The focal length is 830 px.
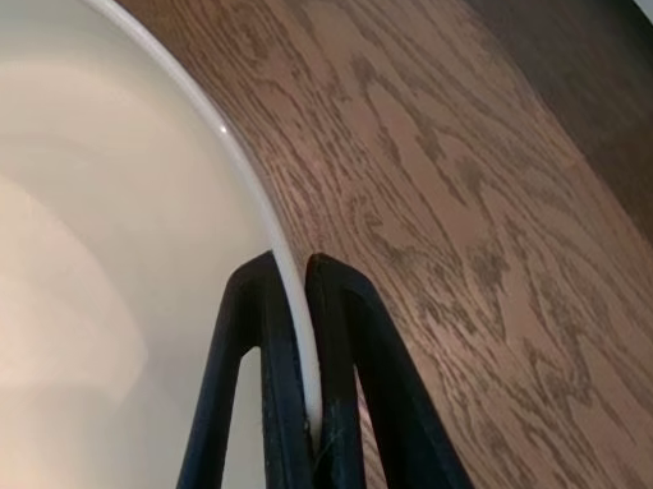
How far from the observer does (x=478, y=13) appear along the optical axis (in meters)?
0.770

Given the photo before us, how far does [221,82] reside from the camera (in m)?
0.718

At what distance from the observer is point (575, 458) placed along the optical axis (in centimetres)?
68.8

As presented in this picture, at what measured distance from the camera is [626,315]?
0.723 metres

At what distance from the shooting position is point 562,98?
761 millimetres

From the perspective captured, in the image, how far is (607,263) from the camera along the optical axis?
2.398 feet

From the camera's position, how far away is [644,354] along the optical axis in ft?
2.354

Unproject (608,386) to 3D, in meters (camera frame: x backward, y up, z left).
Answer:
(-0.706, -0.120, -0.232)

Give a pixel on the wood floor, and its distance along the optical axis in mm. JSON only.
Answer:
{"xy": [561, 356], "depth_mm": 706}

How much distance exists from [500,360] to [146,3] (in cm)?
43.4

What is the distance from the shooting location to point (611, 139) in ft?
2.488

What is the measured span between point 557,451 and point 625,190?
234 millimetres

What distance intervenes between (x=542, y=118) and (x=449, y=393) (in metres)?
0.258

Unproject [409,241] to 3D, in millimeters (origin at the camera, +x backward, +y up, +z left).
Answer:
(-710, 1, -67)

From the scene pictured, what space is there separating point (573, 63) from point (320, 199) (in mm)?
262
